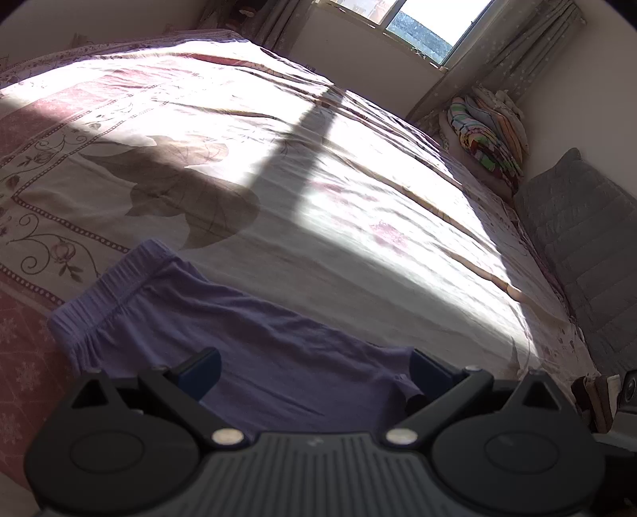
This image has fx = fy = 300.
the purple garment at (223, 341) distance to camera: 19.5 centimeters
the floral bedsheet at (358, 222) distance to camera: 41.9 centimeters
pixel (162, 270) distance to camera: 18.8 centimeters
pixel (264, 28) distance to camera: 166.3 centimeters
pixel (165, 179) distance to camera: 27.9 centimeters
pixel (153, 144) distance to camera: 30.6 centimeters
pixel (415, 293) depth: 37.8 centimeters
